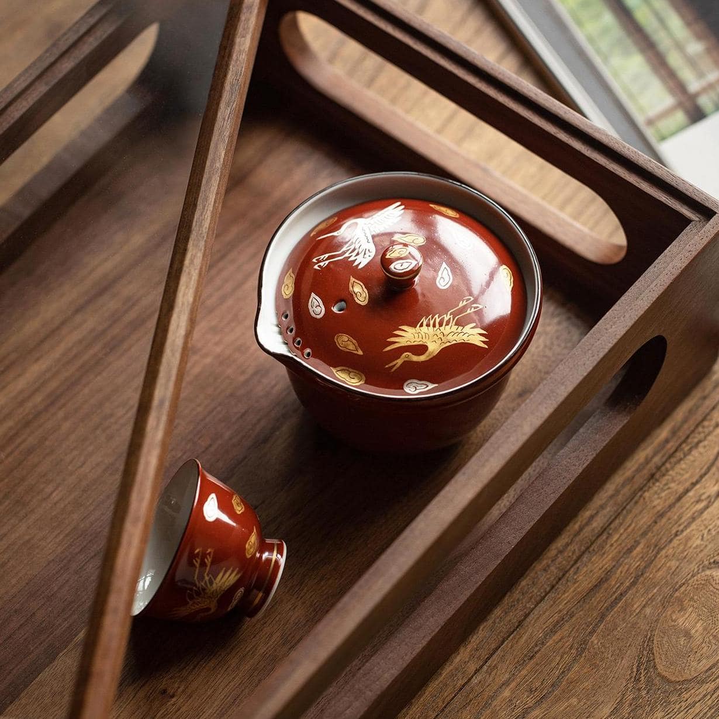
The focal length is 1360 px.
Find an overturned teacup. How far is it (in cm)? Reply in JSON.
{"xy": [206, 553], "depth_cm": 47.1}
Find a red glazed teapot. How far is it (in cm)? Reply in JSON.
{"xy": [397, 308], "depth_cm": 47.0}
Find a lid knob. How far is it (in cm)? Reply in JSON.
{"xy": [401, 265], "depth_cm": 46.0}
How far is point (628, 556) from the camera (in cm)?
54.6
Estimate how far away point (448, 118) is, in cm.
63.5
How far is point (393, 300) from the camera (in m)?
0.470
